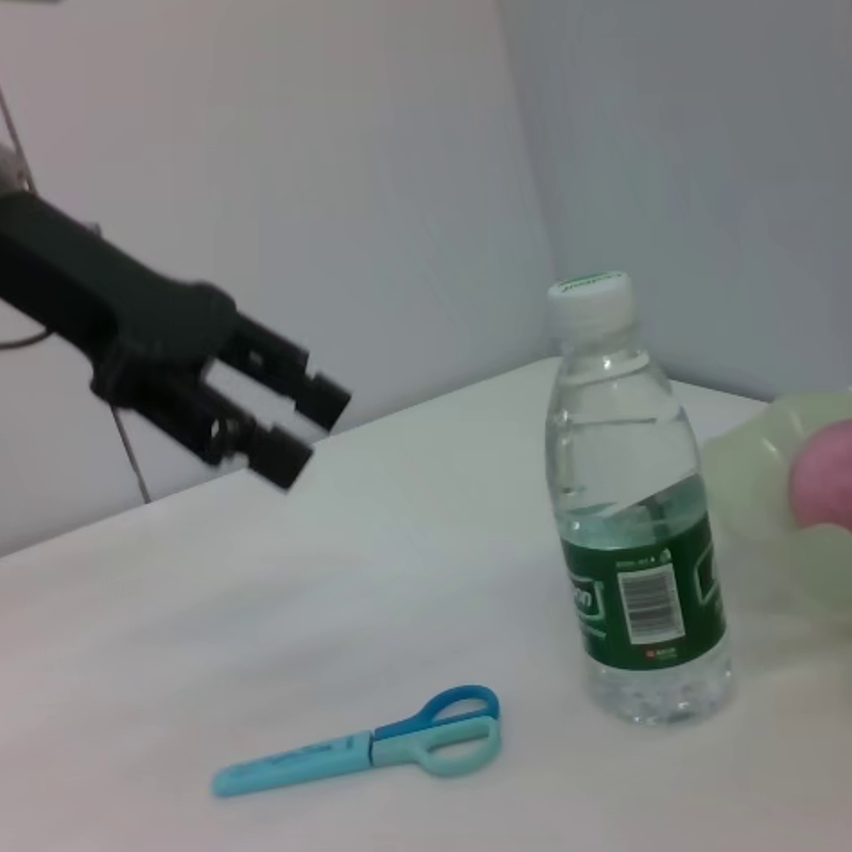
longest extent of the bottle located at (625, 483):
180 mm
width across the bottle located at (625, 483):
57 mm
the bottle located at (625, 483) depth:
402 mm
